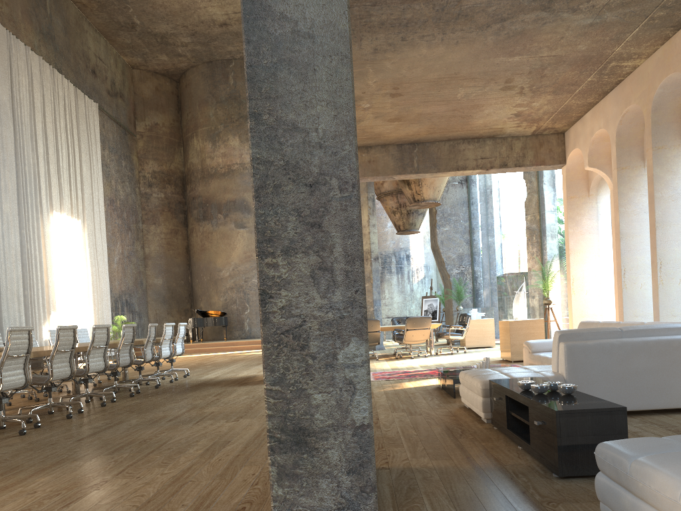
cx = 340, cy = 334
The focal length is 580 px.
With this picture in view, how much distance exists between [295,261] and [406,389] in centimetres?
502

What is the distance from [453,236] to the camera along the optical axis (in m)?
16.4

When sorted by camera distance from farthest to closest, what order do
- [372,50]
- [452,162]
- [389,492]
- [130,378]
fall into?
[130,378], [452,162], [372,50], [389,492]

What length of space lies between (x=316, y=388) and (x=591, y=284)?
29.0ft

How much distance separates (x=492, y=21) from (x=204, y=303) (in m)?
19.8

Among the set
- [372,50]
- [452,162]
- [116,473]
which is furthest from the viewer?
[452,162]

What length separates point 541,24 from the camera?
6066 mm

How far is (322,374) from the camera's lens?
243 cm

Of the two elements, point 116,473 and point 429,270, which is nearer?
point 116,473

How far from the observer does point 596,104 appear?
8.61 m

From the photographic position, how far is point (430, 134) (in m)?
9.54

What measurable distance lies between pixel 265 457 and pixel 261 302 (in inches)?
73.2

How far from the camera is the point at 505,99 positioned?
26.8 feet

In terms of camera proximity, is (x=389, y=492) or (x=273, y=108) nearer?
(x=273, y=108)

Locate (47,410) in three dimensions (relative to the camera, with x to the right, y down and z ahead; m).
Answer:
(-3.60, 0.94, 7.19)

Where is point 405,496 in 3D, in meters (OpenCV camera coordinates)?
(0.33, 0.82, 2.96)

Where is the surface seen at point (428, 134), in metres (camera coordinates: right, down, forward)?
(1.44, -3.27, 9.54)

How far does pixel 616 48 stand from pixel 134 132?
20.9 metres

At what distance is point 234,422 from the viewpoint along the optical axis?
5.54m

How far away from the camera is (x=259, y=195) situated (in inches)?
95.2

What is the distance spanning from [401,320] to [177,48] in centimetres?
1529

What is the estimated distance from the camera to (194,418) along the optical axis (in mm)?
5885

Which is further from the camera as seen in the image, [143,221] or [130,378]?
[143,221]
